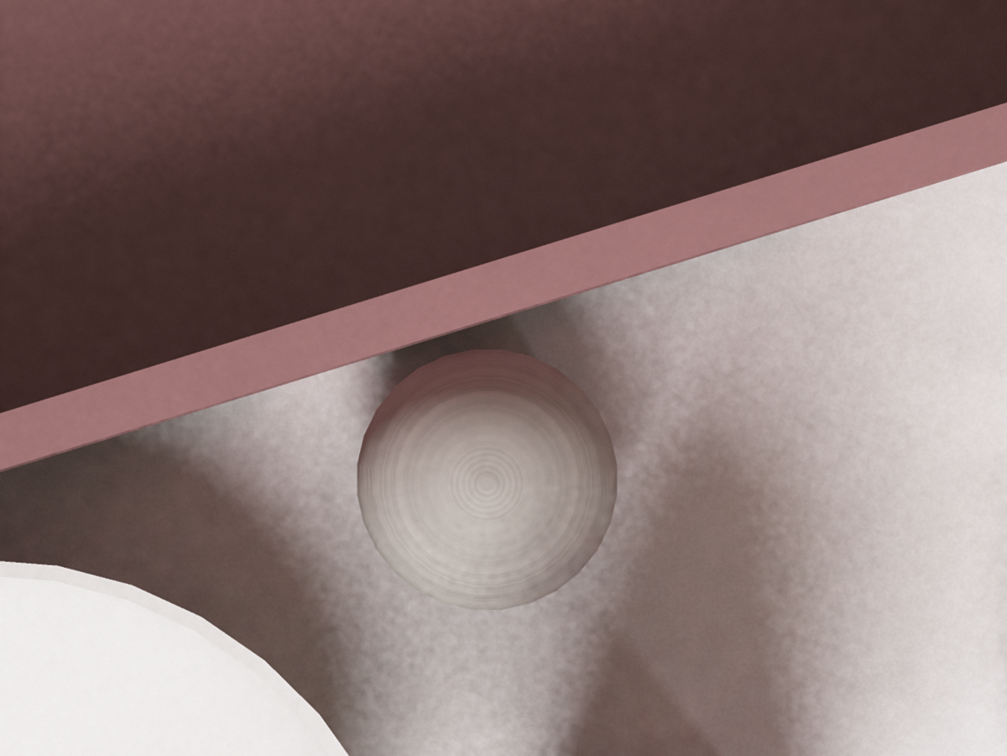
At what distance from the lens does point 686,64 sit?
2.609 ft

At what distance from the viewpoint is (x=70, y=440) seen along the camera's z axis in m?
0.724

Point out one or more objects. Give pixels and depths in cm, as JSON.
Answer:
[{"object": "ball", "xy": [487, 480], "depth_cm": 74.6}]

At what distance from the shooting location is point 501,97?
2.609 ft

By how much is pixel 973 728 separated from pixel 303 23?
0.204 metres

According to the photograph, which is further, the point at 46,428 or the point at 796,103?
the point at 796,103

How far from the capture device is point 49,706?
78.9cm

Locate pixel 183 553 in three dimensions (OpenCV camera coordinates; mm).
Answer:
(-67, 37, 799)

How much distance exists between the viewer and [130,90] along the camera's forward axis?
2.609 ft

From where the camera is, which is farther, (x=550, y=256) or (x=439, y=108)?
(x=439, y=108)

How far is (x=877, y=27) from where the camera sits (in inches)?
31.31

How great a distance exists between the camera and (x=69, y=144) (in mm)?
795

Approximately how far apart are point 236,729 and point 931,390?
162 mm

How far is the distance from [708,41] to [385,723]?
6.23 inches

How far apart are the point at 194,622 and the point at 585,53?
0.149 metres

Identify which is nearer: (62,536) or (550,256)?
(550,256)

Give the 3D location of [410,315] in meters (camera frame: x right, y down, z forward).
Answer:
(-0.018, -0.012, 0.724)

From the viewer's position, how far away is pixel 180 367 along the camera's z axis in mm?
724
